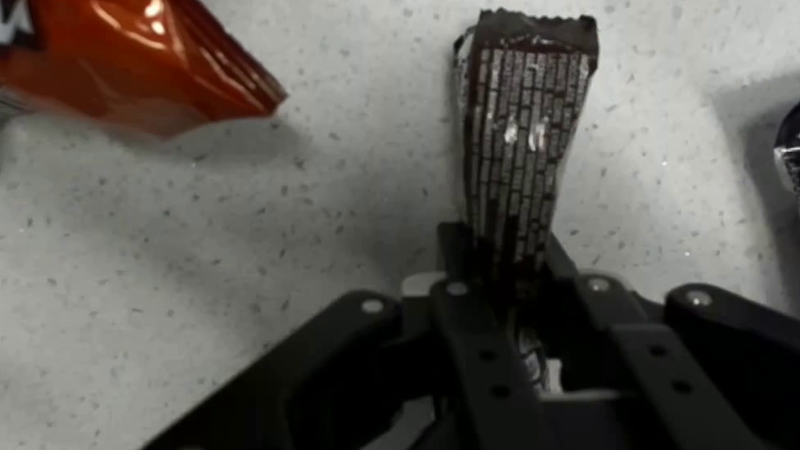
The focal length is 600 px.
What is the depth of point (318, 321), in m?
0.115
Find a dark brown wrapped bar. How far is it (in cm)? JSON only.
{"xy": [528, 122], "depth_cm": 13.4}
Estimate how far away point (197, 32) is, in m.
0.113
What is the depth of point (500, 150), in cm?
13.7
